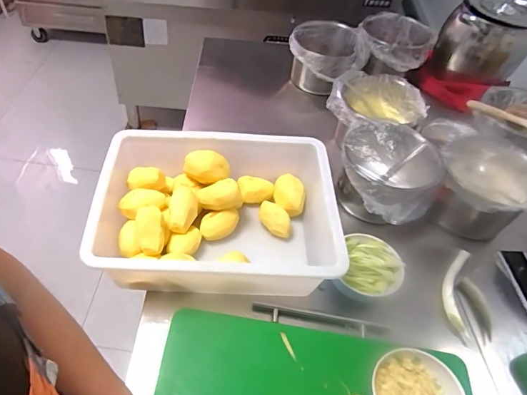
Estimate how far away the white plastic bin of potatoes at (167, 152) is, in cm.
64.3
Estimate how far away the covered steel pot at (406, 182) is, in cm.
70.1
